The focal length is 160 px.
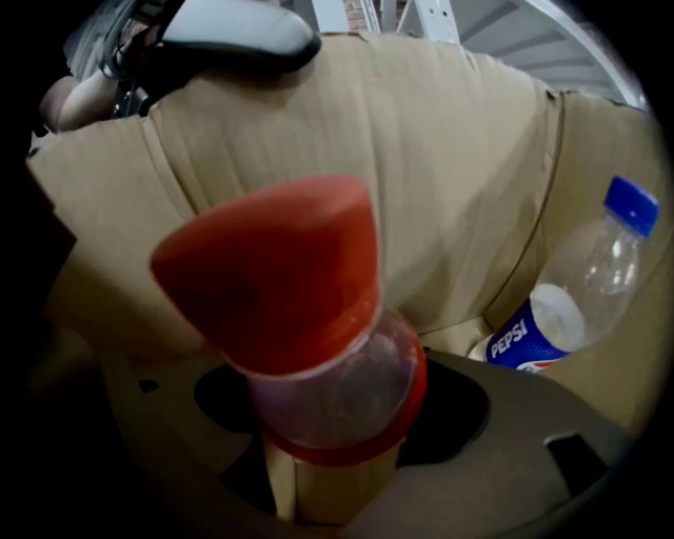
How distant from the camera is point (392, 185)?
0.215 metres

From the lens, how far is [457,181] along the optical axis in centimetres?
20.0

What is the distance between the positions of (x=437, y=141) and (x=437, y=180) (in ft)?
0.192

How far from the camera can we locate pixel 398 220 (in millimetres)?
244

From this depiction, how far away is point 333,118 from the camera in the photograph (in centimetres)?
16.5

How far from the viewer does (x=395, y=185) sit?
21.4 cm

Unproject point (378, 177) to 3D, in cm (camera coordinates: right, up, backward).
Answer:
(6.0, 12.9, -20.9)

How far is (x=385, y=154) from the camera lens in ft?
0.623

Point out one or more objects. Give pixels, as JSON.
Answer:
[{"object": "red-cap bottle", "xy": [305, 316]}]

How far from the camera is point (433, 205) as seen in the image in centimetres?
22.7

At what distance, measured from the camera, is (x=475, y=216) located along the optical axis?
8.99 inches

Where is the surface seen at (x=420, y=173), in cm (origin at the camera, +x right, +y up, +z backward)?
(12.4, 13.8, -20.1)

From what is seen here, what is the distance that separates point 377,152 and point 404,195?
0.249 ft

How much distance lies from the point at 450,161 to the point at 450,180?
0.030 m

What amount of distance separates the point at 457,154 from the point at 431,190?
0.071 meters
